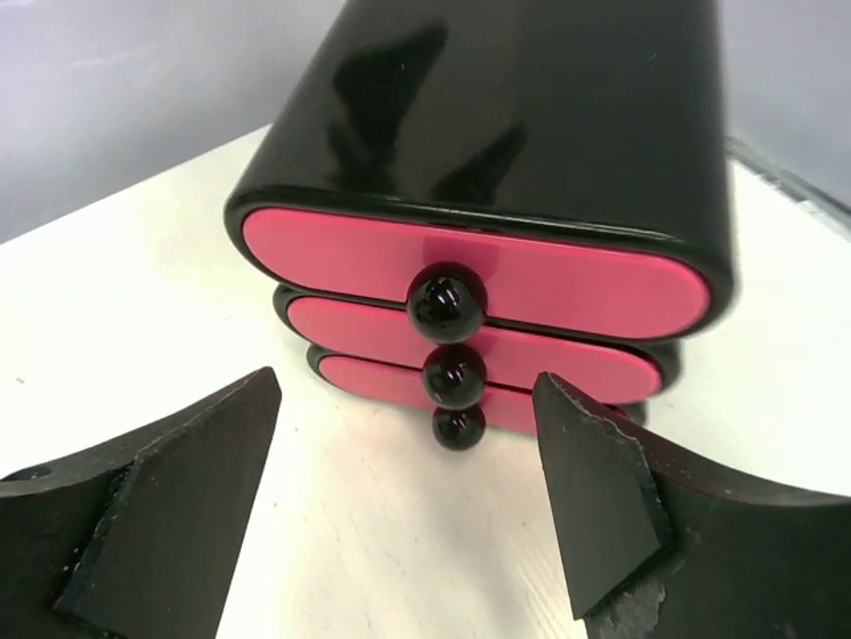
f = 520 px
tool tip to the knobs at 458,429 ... 13.8 cm
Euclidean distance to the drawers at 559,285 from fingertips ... 7.5 cm
